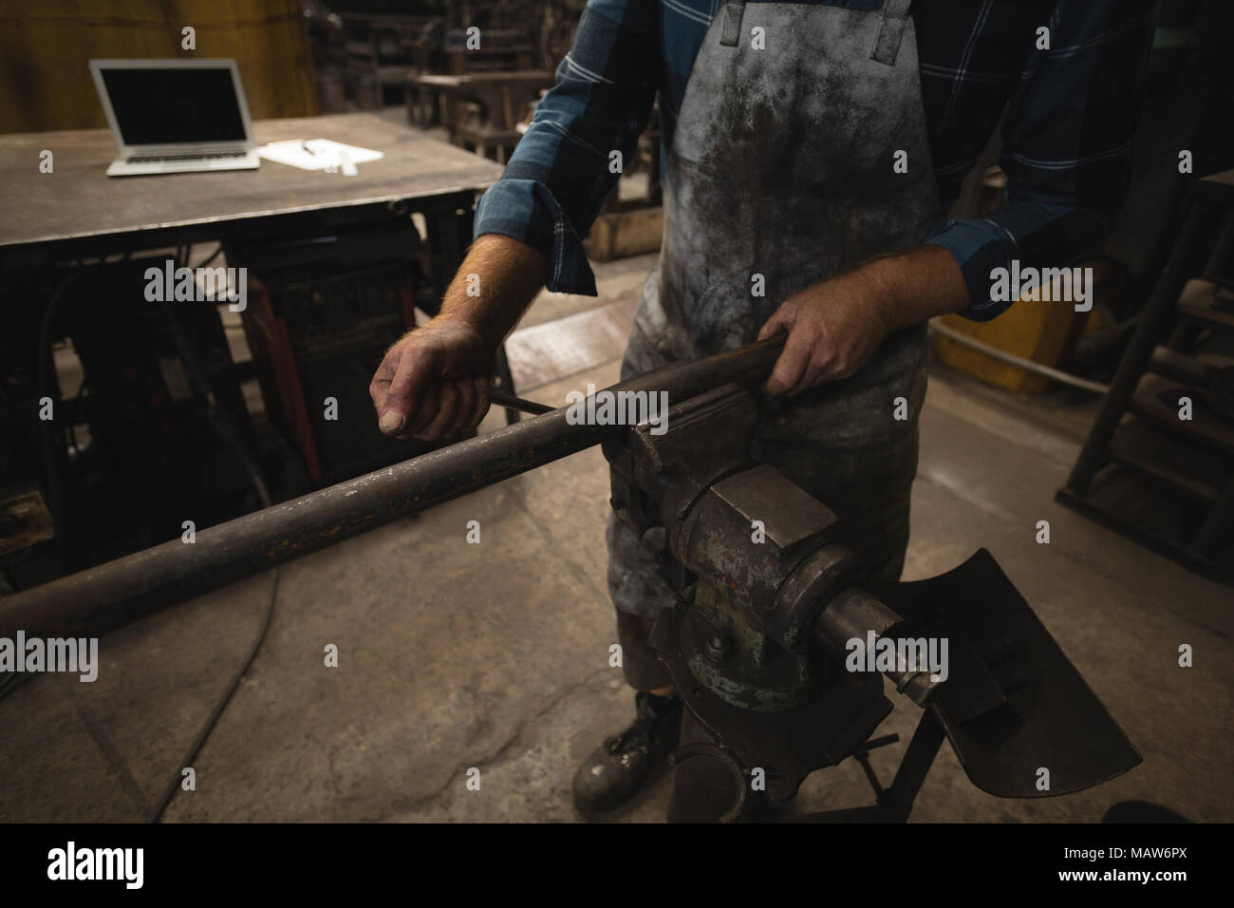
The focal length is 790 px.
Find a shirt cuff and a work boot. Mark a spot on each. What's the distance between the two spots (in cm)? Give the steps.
Shirt cuff: pixel (537, 231), depth ≈ 92.6 cm
Work boot: pixel (628, 755), depth ≈ 130.1 cm
Difference across the image ≈ 76.6 cm
Depth difference = 130.1 - 92.6 = 37.5 cm
Straight-line distance = √(difference across the image² + depth difference²) = √(76.6² + 37.5²) = 85.3 cm
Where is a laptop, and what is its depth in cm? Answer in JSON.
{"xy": [176, 115], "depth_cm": 170.1}
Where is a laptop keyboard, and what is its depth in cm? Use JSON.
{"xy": [179, 157], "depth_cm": 174.0}
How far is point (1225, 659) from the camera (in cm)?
152.8
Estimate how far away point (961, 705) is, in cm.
80.1
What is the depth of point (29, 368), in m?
1.480
